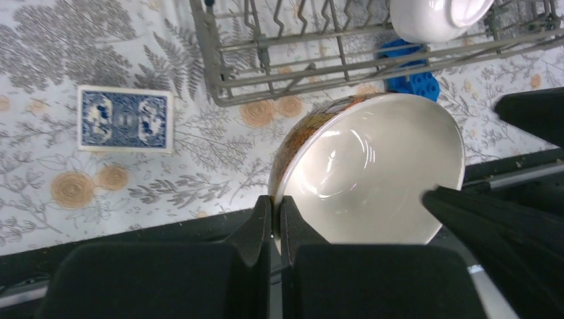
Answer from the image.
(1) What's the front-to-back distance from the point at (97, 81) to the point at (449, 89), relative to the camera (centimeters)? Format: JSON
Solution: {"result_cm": 10.1}
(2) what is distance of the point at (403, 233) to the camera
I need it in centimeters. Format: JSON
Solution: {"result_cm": 18.2}
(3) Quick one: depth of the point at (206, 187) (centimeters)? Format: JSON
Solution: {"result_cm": 33.1}
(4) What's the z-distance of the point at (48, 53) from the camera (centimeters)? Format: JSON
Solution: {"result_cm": 29.0}
